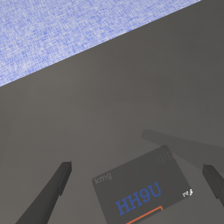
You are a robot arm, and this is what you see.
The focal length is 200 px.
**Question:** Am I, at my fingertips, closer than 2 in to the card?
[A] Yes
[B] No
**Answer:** B

